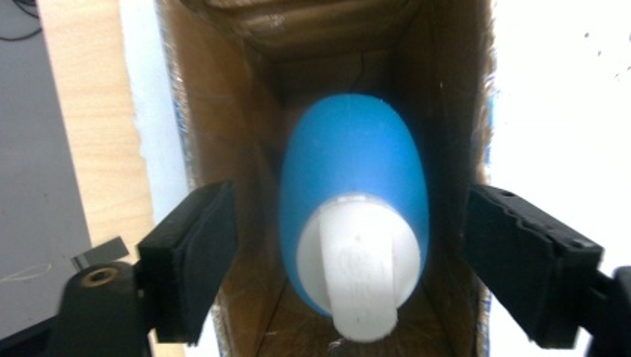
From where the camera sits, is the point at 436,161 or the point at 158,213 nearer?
the point at 436,161

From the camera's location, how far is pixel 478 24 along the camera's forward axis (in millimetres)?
98

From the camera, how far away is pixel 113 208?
12.43 inches

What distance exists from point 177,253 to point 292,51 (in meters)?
0.18

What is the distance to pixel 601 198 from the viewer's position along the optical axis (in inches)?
10.36

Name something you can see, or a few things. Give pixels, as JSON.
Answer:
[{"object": "blue bottle", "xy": [354, 204]}]

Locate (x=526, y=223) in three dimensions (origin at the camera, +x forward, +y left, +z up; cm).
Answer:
(7.2, -4.7, -1.0)

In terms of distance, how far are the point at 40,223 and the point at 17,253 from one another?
0.471ft

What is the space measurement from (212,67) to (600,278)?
137 mm

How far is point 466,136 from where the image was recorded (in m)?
0.11

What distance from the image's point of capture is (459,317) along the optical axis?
0.413 feet

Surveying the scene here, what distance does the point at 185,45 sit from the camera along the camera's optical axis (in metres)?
0.11

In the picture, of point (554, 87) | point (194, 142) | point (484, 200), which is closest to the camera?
point (484, 200)

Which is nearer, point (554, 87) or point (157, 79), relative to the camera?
point (554, 87)

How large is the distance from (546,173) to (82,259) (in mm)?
448

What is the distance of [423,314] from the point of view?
153mm

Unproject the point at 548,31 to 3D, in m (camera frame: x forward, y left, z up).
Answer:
(0.246, -0.179, 0.113)

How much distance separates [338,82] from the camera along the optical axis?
260 millimetres
